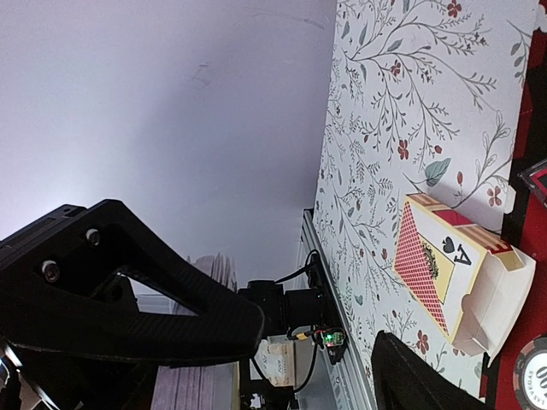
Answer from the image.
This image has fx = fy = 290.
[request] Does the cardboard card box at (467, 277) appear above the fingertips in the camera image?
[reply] yes
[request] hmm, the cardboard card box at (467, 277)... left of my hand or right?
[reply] right
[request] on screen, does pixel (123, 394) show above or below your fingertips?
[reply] below
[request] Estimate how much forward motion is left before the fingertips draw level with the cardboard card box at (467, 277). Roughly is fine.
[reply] approximately 0.03 metres
